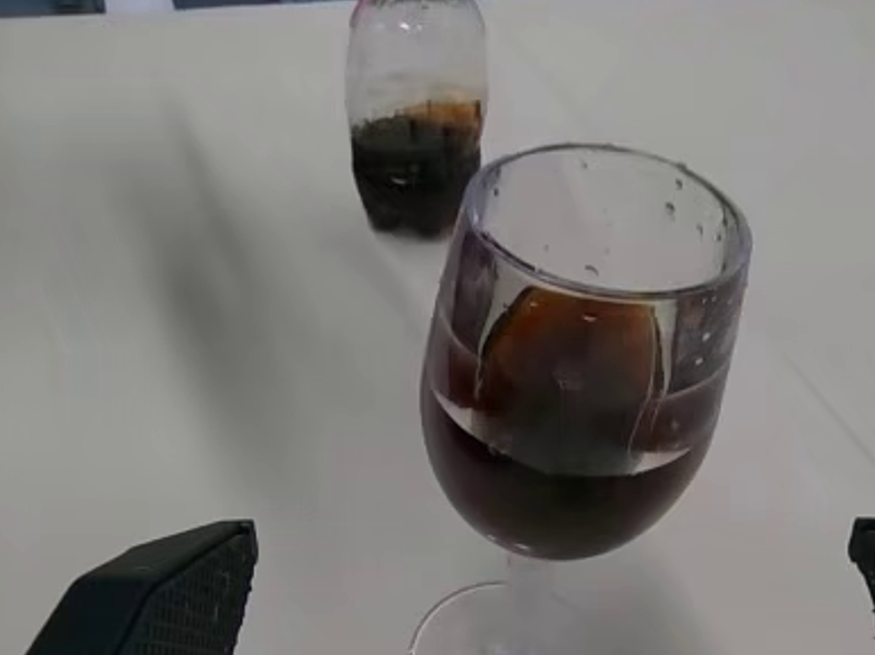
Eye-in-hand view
shallower of the bottle at (415,100) and the dark drink at (563,486):
dark drink
